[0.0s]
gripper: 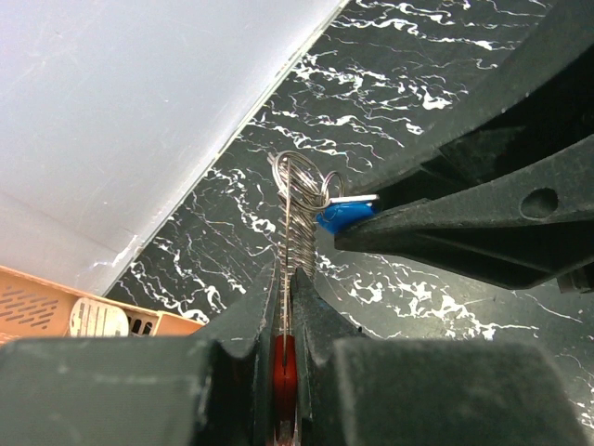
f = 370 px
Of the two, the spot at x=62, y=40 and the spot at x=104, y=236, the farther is the spot at x=104, y=236.
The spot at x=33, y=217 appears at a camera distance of 53.0 centimetres.
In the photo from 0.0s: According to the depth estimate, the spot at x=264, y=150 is 63.3 centimetres from the camera.
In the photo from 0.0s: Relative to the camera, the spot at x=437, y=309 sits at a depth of 41.7 centimetres.
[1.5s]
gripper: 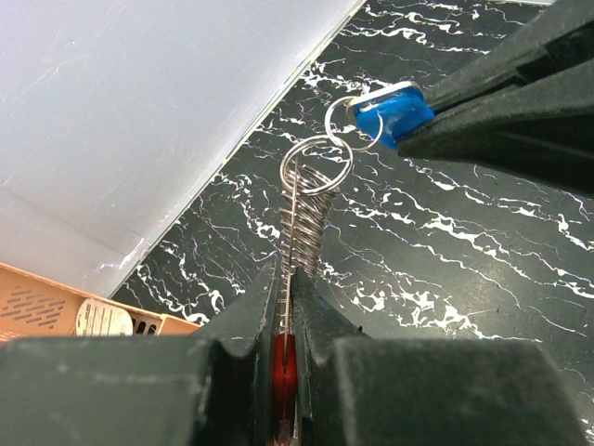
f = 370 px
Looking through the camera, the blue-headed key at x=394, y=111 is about 11.8 centimetres away.
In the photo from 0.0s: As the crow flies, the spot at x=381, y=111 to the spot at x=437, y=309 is 31.7 centimetres.
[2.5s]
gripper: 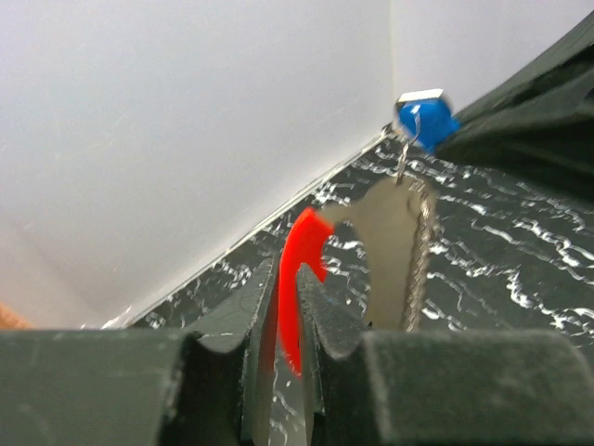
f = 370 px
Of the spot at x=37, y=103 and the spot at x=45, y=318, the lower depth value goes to the spot at x=37, y=103.
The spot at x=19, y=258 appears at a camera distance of 52.5 centimetres.
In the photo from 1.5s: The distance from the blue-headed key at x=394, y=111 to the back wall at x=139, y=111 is 54.4 centimetres.
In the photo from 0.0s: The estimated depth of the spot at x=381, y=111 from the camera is 57.1 centimetres.
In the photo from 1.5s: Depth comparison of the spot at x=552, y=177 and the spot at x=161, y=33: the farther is the spot at x=161, y=33.
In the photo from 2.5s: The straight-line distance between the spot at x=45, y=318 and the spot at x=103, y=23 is 45.5 centimetres.
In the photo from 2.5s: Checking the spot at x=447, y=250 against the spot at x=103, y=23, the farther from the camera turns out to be the spot at x=447, y=250.
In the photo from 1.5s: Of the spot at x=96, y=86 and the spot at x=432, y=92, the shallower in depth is the spot at x=432, y=92.
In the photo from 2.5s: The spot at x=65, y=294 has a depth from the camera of 58.6 centimetres.
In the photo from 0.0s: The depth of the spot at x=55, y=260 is 57.9 centimetres.
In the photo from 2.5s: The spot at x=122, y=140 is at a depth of 55.4 centimetres.
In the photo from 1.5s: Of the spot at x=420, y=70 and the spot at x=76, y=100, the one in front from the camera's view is the spot at x=76, y=100.
